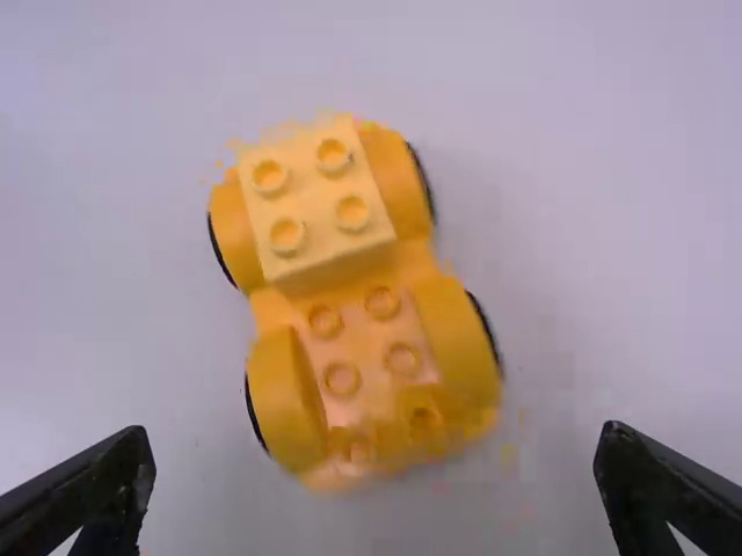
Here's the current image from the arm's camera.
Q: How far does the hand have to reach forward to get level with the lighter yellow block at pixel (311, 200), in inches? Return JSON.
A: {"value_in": 1.3}
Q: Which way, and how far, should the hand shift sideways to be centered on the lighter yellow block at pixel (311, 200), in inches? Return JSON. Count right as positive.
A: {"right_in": -0.6}
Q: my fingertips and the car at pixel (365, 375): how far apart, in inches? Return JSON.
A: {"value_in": 0.8}
